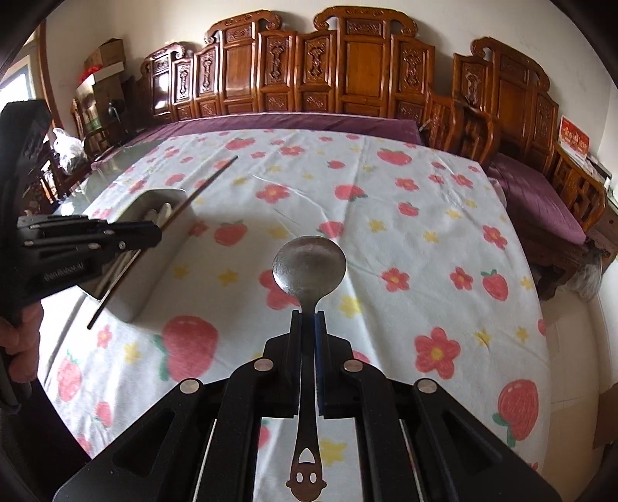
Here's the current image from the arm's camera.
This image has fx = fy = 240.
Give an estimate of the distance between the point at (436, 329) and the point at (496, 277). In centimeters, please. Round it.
14 cm
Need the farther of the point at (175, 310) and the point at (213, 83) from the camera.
the point at (213, 83)
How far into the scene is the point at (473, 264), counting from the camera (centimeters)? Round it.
27 cm
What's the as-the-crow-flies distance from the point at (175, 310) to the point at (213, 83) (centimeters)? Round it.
148 cm
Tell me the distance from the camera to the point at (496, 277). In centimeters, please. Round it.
25 cm
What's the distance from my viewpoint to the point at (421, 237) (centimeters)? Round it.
31 cm
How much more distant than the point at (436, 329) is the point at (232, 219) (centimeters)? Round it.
12 cm
